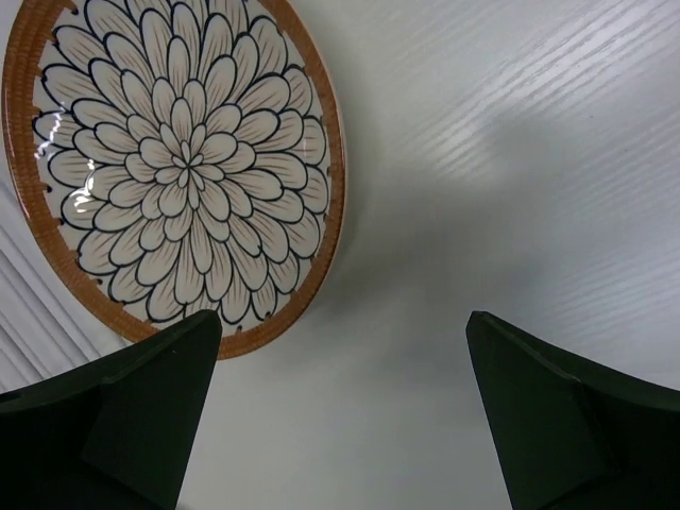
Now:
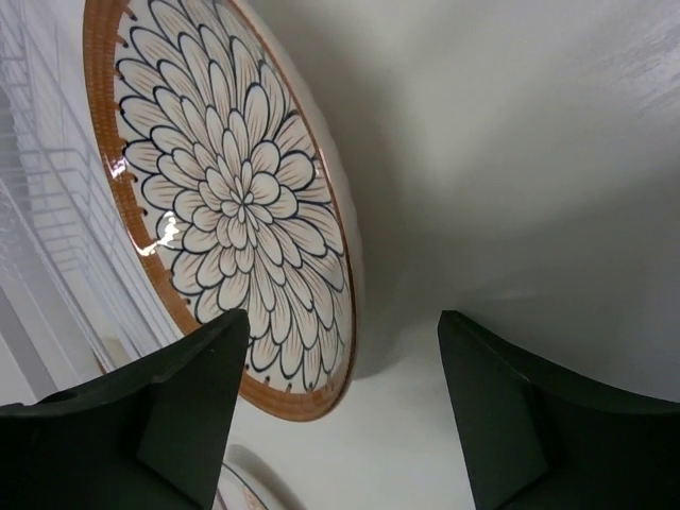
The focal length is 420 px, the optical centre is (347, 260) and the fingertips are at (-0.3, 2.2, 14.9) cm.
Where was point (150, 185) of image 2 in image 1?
[60, 160]
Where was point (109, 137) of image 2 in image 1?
[20, 104]
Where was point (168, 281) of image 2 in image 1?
[73, 261]
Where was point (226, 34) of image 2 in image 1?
[207, 11]
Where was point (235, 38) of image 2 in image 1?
[217, 15]
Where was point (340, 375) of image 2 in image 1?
[302, 294]
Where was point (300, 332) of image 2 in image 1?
[243, 279]
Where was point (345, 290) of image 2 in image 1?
[306, 218]
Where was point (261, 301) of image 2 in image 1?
[194, 265]
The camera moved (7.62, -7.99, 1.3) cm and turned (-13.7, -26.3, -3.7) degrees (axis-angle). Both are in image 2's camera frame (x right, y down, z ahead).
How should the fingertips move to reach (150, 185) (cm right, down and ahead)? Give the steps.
In image 1: (60, 160)
Lens distortion: small
Corrected for the turn = (60, 160) rotated by (13.7, 26.3, 3.7) degrees = (285, 61)
Disparity in x = 285 - 150 = 135 px
Pixels from centre = 285 - 347 = -62 px
Depth = (focal length * move right - pixels from centre * move ahead) / disparity = (420 * 7.62 - (-62) * 1.3) / 135 = (3200.4 - (-80.6)) / 135 = 3281 / 135 = 24.3 cm
Right of the camera = (x - centre x) * depth / focal length = (150 - 347) * 24.3 / 420 = -11.4 cm
Down from the camera = (y - centre y) * depth / focal length = (185 - 260) * 24.3 / 420 = -4.3 cm
Offset = (right, down, depth) - fingertips = (-11.4, -4.3, 24.3) - (-0.3, 2.2, 14.9) = (-11.1, -6.5, 9.4) cm
If I closed now, would that point be between the fingertips? no
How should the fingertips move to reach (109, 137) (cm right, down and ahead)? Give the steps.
In image 1: (20, 104)
Lens distortion: small
Corrected for the turn = (20, 104) rotated by (13.7, 26.3, 3.7) degrees = (254, 10)
Disparity in x = 254 - 109 = 145 px
Pixels from centre = 254 - 347 = -93 px
Depth = (focal length * move right - pixels from centre * move ahead) / disparity = (420 * 7.62 - (-93) * 1.3) / 145 = (3200.4 - (-120.9)) / 145 = 3321.3 / 145 = 22.9 cm
Right of the camera ≈ -13.2 cm
Down from the camera ≈ -6.8 cm
Offset = (right, down, depth) - fingertips = (-13.2, -6.8, 22.9) - (-0.3, 2.2, 14.9) = (-12.9, -9.0, 8.0) cm
If I closed now, would that point be between the fingertips? no
